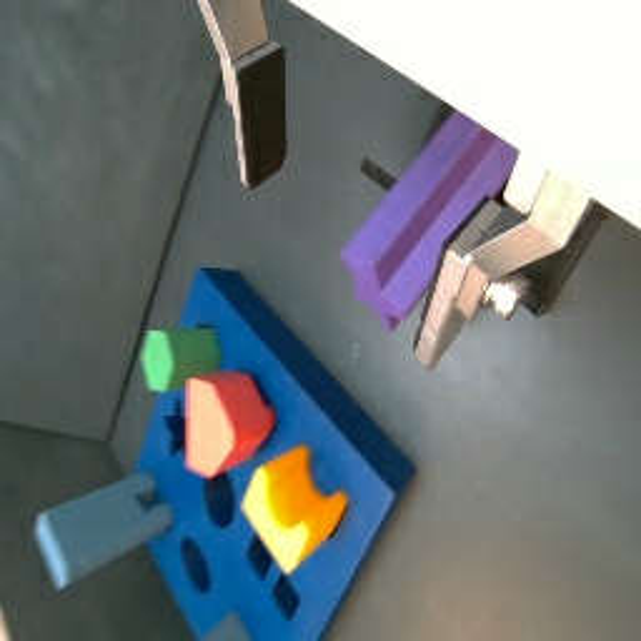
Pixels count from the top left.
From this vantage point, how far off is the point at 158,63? 38.7 centimeters.
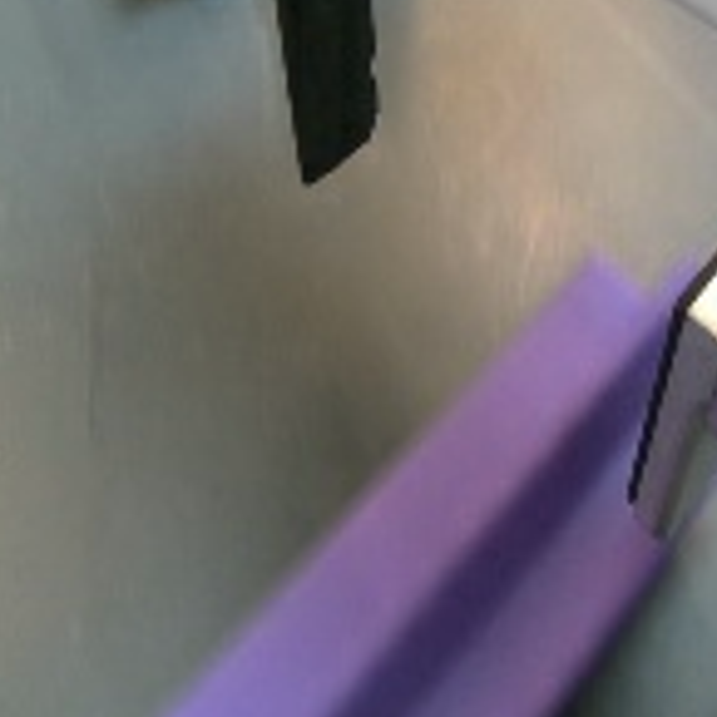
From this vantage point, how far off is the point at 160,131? 22.9 centimeters.
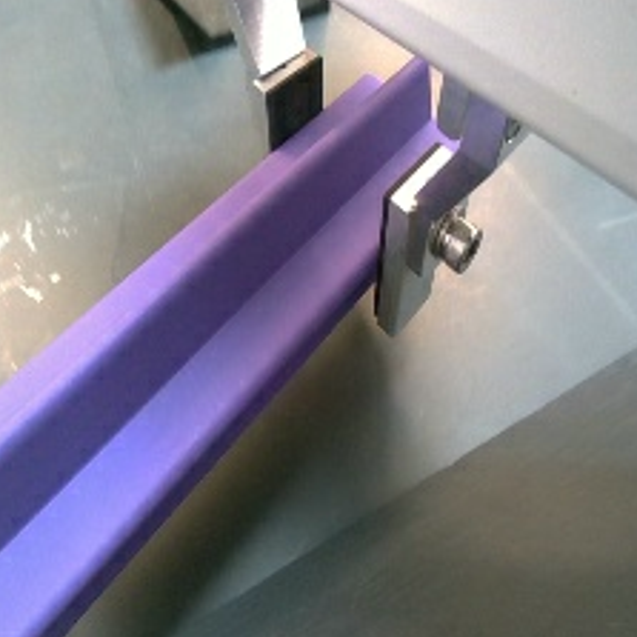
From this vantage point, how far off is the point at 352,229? 14.3 centimeters.
